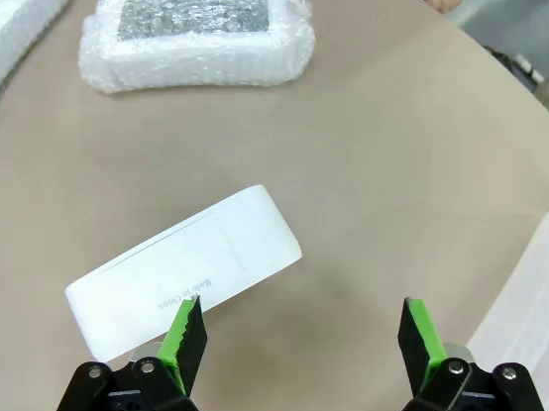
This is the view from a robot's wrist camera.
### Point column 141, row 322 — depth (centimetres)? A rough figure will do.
About 17 centimetres.

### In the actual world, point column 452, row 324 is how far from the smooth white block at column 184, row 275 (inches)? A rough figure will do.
About 8 inches.

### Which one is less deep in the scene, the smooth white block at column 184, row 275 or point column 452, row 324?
The smooth white block at column 184, row 275.

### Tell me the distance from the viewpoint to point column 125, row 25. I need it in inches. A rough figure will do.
About 9 inches.

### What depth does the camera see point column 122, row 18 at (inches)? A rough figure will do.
About 9 inches.

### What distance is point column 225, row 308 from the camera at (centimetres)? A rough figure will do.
About 24 centimetres.

